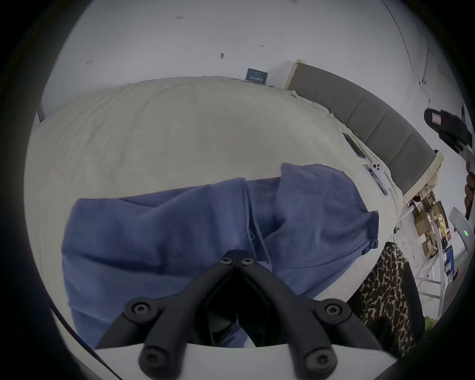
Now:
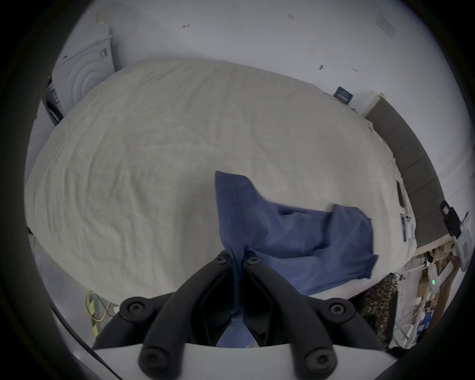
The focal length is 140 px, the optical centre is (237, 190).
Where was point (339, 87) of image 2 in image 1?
[249, 70]
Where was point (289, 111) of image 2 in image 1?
[158, 99]
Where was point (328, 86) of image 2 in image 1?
[236, 72]
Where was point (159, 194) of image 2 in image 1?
out of view
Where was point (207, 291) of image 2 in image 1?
on the gripper
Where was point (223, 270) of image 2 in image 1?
on the gripper
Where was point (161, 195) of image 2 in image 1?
out of view
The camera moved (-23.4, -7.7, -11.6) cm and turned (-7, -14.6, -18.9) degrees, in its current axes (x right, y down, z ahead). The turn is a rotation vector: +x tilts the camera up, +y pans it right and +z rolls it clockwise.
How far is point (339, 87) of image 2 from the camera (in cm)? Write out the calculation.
Match in image 1: (249, 70)
Lens distortion: too large to triangulate
Depth by eye ~ 72.6 cm
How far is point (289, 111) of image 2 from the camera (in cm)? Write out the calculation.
Match in image 1: (158, 99)
Lens distortion: too large to triangulate
Depth by eye ~ 42.9 cm
